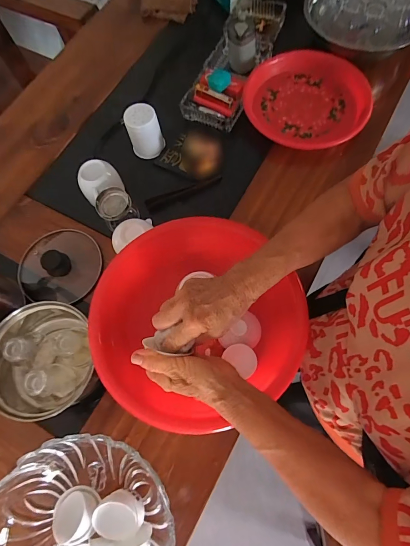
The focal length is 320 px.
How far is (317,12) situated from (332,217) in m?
0.65

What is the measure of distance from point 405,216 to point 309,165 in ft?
1.23

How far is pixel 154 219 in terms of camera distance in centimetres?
63.1

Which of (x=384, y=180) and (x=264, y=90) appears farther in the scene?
(x=264, y=90)

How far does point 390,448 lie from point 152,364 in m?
0.25

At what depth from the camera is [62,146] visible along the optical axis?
704 mm

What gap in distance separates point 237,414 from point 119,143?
2.053ft

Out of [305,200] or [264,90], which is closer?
[305,200]

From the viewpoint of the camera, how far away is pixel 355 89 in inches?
26.53

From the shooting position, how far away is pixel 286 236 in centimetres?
36.7

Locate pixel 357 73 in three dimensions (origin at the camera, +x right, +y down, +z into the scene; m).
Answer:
(0.318, -0.413, 0.668)

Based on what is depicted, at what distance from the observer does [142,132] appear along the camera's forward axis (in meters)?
0.62

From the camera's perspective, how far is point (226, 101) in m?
0.66

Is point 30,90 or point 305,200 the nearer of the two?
point 305,200

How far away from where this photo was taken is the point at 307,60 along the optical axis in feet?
2.27

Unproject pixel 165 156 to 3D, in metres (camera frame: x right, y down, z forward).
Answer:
(-0.080, -0.236, 0.663)

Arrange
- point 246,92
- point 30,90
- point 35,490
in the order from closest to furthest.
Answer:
point 35,490 < point 246,92 < point 30,90

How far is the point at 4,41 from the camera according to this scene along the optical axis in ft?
4.04

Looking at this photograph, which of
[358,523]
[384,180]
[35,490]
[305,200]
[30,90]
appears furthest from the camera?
[30,90]

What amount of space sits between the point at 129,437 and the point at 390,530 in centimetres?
35.9

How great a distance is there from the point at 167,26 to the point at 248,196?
521 millimetres

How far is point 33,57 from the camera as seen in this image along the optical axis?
1.25 metres

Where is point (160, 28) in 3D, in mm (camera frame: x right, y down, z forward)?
(-107, -588, 799)
